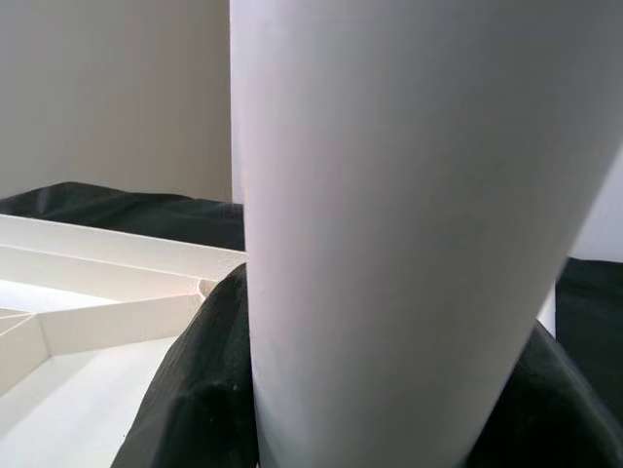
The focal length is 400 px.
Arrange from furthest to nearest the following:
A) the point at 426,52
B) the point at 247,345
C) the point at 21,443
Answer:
the point at 21,443 > the point at 247,345 > the point at 426,52

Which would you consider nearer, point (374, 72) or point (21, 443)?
point (374, 72)

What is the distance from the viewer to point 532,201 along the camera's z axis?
0.048 metres

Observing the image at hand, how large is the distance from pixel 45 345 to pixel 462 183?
285mm

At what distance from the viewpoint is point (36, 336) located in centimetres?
24.5

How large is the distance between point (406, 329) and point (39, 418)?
0.756 ft

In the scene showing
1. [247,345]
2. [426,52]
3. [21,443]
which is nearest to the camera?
[426,52]

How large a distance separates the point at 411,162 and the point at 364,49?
0.014 meters

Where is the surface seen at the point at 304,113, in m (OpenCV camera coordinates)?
(-0.001, -0.014, 0.049)

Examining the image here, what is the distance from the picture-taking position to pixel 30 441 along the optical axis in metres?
0.192

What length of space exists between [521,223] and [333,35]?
32mm

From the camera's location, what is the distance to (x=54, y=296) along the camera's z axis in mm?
307

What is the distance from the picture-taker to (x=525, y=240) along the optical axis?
5.1 cm

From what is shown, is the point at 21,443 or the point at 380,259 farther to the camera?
the point at 21,443

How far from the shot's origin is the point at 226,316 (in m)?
0.069

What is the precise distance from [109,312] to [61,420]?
7.3 centimetres

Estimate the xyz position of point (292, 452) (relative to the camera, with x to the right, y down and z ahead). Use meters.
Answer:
(-0.003, 0.034, 0.060)

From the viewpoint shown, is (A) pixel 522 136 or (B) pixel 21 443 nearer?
(A) pixel 522 136

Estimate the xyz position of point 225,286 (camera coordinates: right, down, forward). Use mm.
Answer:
(-17, 11, 77)

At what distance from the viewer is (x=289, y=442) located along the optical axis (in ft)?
0.195

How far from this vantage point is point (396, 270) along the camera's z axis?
5.3cm

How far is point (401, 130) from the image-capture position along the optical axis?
4.6cm

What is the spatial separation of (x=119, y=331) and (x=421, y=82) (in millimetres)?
275
